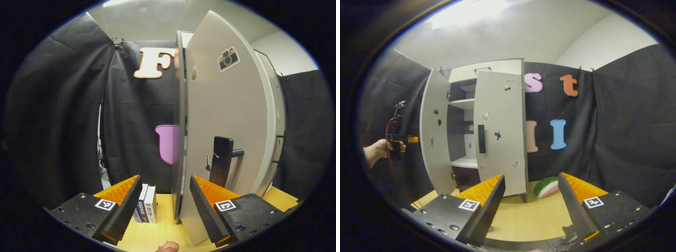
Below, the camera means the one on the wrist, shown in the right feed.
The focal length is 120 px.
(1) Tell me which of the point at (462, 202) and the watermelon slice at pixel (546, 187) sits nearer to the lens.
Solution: The point at (462, 202)
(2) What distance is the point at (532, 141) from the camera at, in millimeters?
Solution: 956 mm
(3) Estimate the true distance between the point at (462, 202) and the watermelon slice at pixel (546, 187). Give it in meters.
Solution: 0.805 m
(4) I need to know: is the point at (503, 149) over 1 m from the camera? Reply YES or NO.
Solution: NO
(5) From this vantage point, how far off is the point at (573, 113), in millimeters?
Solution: 944 mm
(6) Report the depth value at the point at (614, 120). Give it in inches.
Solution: 25.9 in
